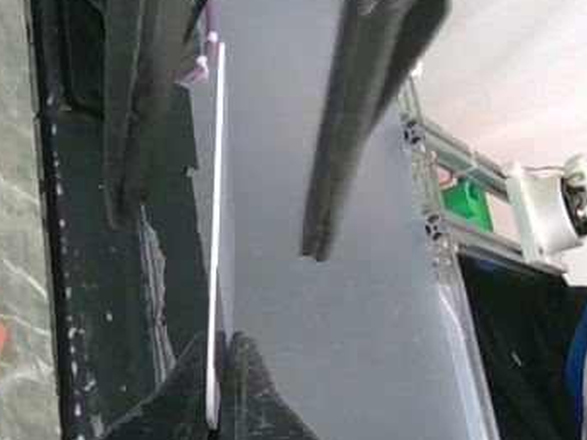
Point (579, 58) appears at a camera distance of 6.6 feet.
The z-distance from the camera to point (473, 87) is 6.7 feet.
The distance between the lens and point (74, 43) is 1.5 feet.
